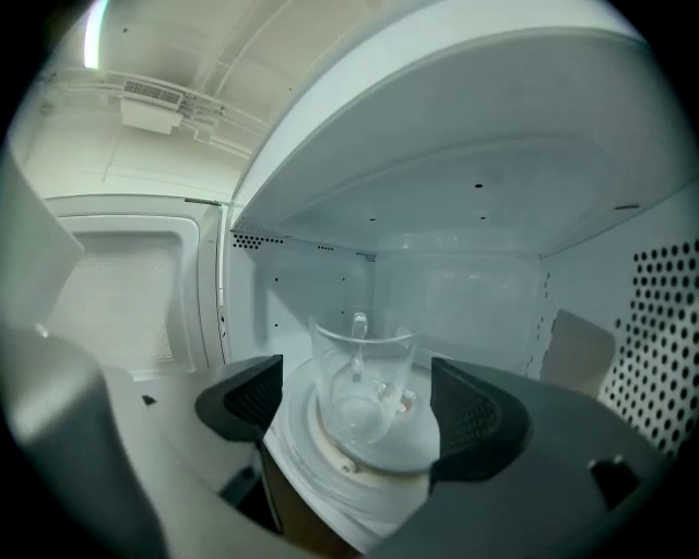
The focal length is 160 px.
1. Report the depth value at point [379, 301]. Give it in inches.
13.6 inches
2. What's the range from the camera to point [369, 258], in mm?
327 millimeters
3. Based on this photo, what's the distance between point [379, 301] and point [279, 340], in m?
0.212 meters
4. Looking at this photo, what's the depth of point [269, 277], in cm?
19.5 centimeters
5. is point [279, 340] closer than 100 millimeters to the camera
no
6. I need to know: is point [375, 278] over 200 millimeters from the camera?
yes
